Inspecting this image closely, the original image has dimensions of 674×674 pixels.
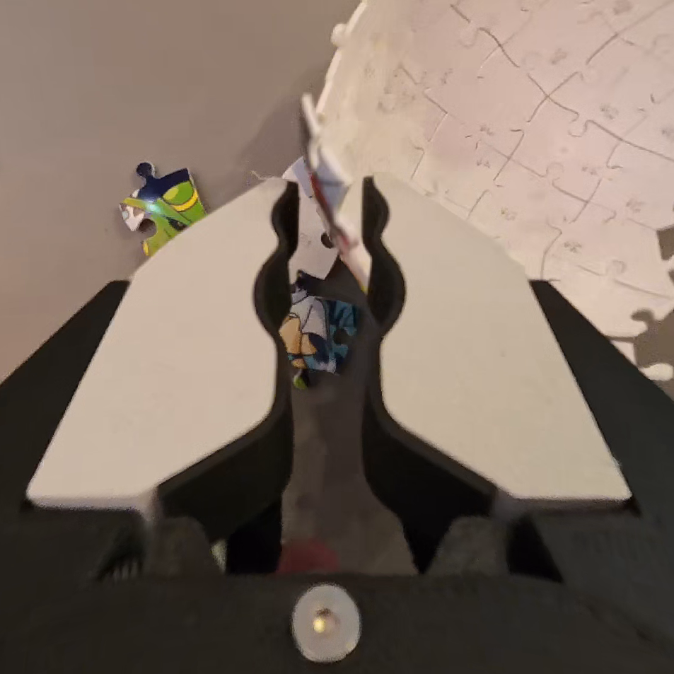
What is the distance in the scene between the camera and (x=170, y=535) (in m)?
0.063

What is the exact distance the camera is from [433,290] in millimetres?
91

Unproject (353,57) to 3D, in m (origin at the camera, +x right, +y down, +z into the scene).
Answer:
(0.004, -0.063, 0.118)

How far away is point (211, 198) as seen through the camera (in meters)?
0.175

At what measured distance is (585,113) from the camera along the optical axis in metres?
0.157

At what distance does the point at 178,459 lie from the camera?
0.230 ft

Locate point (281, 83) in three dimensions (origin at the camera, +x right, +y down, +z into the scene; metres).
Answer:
(-0.018, -0.084, 0.175)

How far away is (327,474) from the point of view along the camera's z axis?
0.643 feet

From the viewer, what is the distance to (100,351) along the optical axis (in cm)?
8.2

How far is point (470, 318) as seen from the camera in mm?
87

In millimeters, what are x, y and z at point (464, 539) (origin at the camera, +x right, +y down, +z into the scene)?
(13, 20, 63)

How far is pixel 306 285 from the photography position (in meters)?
0.185
